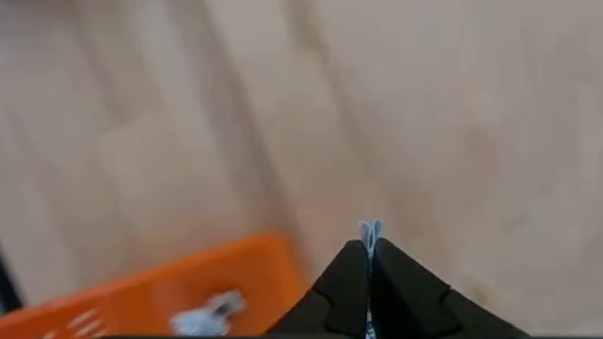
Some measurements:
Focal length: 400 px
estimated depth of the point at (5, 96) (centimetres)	24.2
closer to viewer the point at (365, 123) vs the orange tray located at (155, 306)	point at (365, 123)
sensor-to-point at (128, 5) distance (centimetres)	22.1
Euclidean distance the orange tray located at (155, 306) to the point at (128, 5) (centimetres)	16.9
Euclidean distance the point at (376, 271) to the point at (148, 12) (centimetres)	19.7
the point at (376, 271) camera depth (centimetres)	8.4
